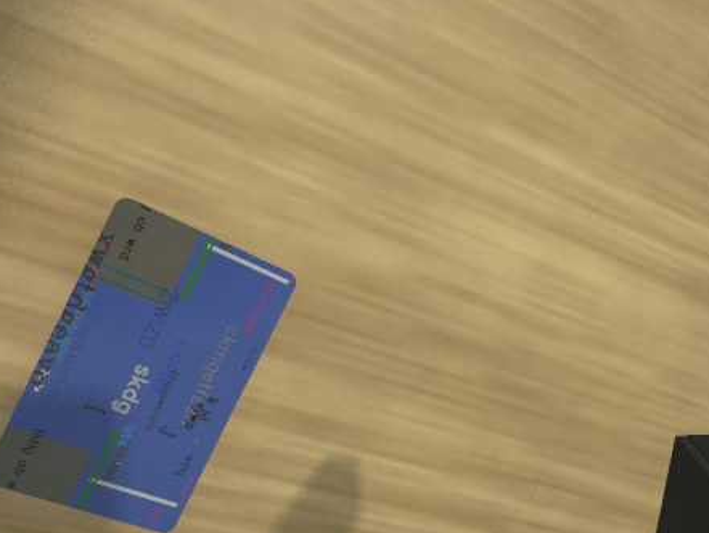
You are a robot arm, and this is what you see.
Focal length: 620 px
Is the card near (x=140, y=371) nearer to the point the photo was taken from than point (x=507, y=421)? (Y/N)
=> Y
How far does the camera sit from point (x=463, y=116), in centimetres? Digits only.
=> 18.9
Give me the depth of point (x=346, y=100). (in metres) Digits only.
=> 0.178
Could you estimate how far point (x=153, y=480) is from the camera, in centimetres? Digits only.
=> 18.1
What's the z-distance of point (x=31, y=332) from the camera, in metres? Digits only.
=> 0.166
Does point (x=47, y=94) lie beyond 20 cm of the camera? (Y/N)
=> N
